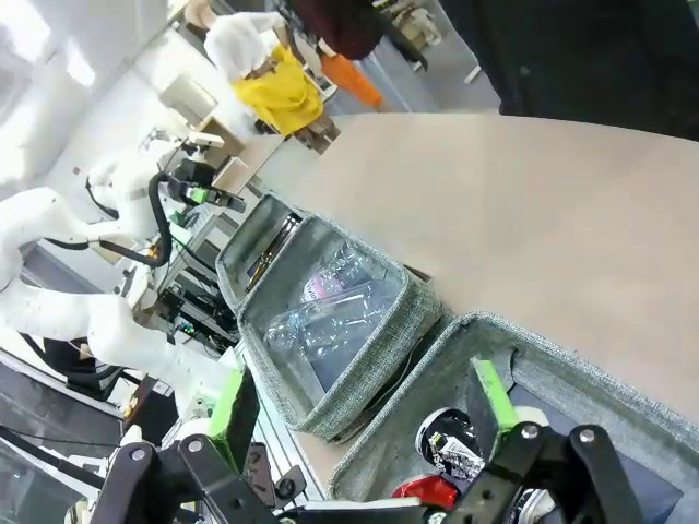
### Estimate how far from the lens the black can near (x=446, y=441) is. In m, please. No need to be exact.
Looks like 0.3 m.

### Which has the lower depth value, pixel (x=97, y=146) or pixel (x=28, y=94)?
pixel (x=28, y=94)

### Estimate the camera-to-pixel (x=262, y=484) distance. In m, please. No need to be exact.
It's roughly 0.6 m from the lens.

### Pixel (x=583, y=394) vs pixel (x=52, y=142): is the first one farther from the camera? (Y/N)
N

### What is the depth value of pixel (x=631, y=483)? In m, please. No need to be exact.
Pixel (x=631, y=483) sits about 0.2 m away.

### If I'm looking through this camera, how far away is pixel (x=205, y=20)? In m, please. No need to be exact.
Around 1.9 m.

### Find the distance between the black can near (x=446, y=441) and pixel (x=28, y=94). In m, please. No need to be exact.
About 3.7 m, straight-line.

